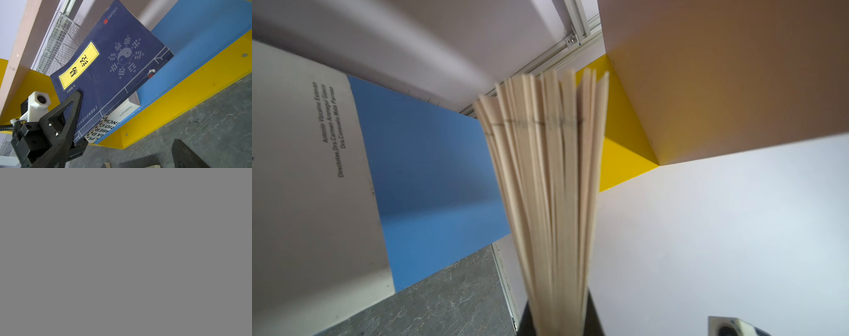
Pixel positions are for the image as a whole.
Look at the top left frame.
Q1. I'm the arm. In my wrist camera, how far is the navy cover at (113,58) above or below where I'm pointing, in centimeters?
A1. 3.2 centimetres up

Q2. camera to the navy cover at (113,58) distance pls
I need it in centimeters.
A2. 17.7 centimetres

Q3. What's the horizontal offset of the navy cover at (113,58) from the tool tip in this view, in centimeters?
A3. 0.7 centimetres to the left

